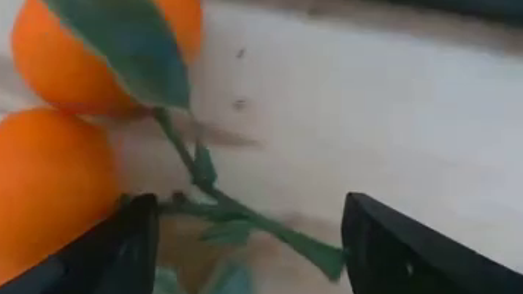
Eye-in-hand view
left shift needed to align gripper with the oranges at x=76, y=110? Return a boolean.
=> True
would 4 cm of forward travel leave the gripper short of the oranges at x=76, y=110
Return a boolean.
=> False
